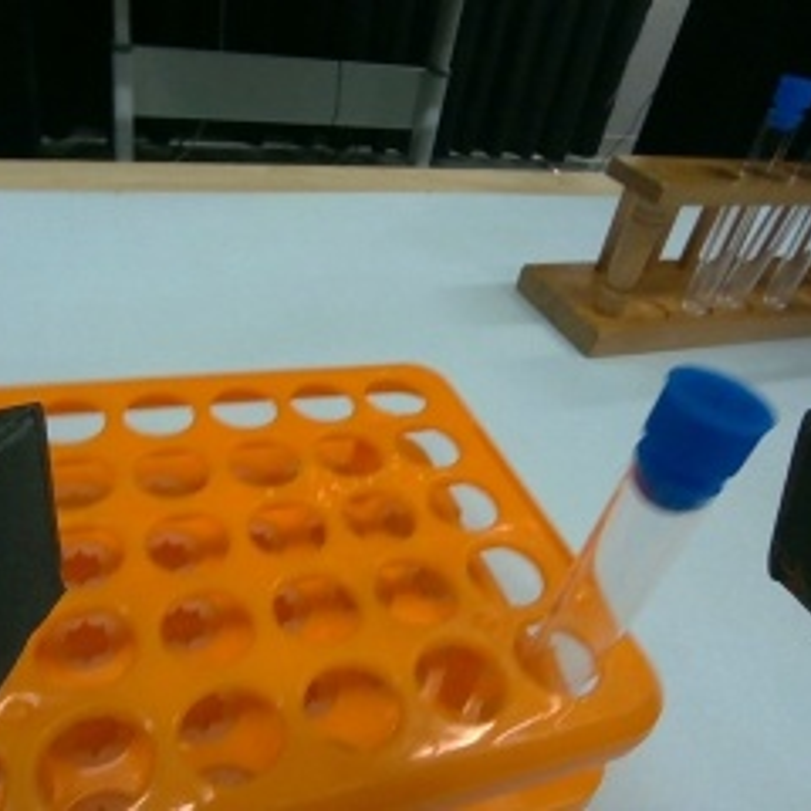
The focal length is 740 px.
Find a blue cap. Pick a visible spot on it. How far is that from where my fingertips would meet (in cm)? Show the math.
Where the fingertips would meet: pixel (407, 456), depth ≈ 11.4 cm
Blue cap: pixel (711, 420), depth ≈ 10.7 cm
Ahead = object depth − fingertip depth = 10.7 − 11.4 = -0.7 cm
Right of the fingertips ≈ 4.4 cm
Down from the fingertips ≈ -0.6 cm
Total distance = √(ahead² + right² + down²) = √((-0.7)² + 4.4² + (-0.6)²) = 4.5 cm
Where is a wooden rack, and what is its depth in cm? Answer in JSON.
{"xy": [609, 299], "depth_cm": 34.7}
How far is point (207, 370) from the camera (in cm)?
29.3
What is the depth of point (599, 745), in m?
0.141
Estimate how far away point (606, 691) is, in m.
0.146
